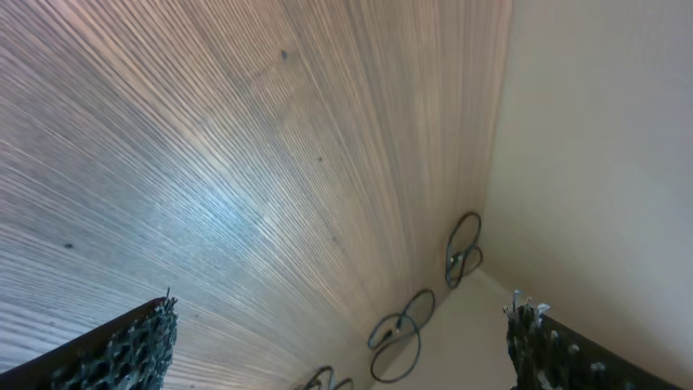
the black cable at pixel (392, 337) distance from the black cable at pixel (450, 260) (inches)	8.9
